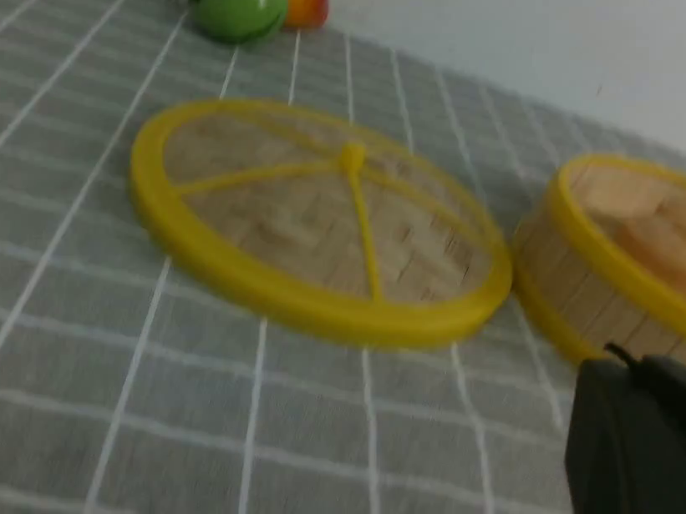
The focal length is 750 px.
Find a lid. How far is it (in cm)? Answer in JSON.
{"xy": [322, 224], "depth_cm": 36.2}
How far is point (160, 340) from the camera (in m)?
0.288
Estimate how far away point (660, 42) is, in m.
0.770
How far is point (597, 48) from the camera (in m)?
0.772
